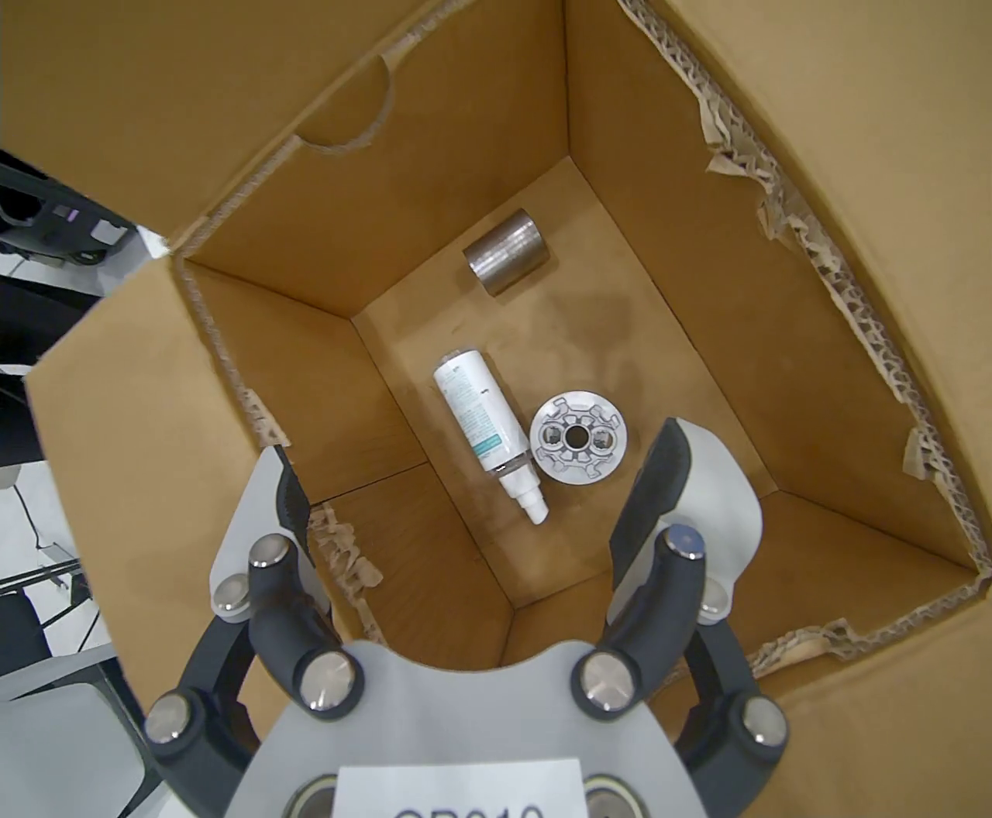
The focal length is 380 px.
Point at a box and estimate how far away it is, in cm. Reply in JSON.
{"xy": [698, 271], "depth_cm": 19.4}
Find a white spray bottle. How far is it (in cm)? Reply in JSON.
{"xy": [484, 422], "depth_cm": 26.6}
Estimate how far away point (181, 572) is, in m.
0.169
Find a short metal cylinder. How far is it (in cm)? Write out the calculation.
Location: (507, 252)
Edges: (475, 275), (539, 231)
Apparent span = √((539 − 475)² + (275 − 231)²) = 78 px
Real span ≈ 5.4 cm
Depth = focal length × real span / apparent span = 380 × 5.4 / 78 = 26.3 cm
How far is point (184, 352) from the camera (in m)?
0.175
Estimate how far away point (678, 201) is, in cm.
17.3
